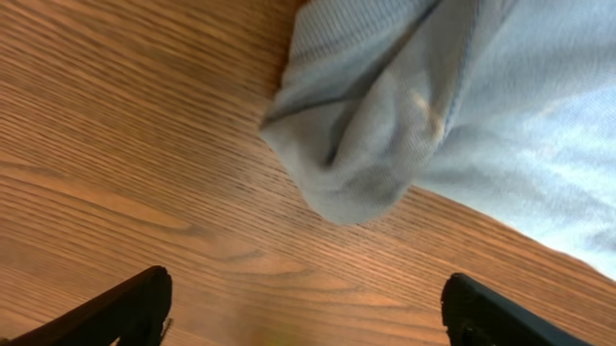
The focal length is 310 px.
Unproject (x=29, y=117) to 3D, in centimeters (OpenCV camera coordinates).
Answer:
(-14.0, -2.8, 15.4)

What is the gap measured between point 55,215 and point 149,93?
123 millimetres

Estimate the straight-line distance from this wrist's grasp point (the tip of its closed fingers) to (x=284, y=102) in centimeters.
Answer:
6.5

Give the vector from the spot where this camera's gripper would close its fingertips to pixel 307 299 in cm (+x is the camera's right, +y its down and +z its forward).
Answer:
(0.0, 4.4, 9.7)

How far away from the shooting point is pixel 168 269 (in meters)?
0.202

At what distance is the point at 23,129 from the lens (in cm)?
15.9

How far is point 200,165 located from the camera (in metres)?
0.151

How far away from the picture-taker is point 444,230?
146 mm

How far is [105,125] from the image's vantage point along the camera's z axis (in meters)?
0.148

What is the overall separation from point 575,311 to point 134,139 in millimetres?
237

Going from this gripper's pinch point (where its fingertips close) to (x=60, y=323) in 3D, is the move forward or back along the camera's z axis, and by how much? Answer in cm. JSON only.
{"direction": "back", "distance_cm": 3.6}

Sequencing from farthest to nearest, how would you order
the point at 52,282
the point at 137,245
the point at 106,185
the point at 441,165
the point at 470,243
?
the point at 52,282
the point at 137,245
the point at 106,185
the point at 470,243
the point at 441,165

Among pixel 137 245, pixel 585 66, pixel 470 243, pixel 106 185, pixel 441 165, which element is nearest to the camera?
pixel 585 66

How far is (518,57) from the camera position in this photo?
100 millimetres

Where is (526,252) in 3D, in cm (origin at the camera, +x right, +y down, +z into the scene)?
(10.1, 3.7, 14.5)

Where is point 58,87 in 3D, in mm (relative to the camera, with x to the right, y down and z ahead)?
(-115, -39, 142)

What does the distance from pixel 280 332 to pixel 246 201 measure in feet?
0.376

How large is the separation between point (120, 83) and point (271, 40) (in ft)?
0.235

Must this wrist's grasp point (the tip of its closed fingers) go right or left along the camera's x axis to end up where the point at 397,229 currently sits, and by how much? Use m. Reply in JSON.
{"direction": "right", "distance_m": 0.043}

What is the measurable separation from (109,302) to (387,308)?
6.09 inches

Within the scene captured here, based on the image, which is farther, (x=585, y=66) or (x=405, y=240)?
(x=405, y=240)

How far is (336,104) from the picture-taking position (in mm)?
116

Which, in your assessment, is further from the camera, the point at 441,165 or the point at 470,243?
the point at 470,243

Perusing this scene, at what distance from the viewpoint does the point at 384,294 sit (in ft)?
0.583

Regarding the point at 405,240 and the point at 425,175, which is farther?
the point at 405,240

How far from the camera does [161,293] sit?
0.294ft

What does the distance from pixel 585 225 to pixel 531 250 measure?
0.082 ft
